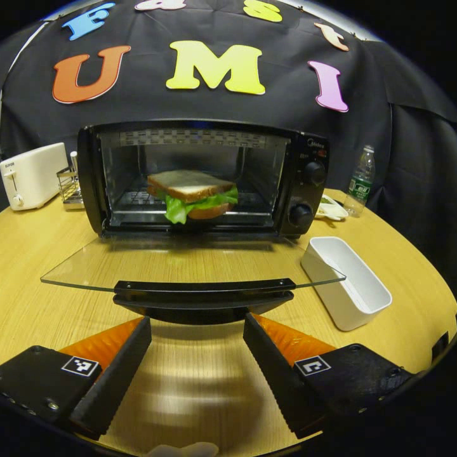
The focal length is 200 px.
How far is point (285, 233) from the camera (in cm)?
30.6
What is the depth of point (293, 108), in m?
0.56
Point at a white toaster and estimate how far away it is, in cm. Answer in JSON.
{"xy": [32, 175], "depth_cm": 34.7}
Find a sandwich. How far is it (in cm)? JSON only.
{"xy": [198, 195], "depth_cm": 26.2}
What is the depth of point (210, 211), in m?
0.27
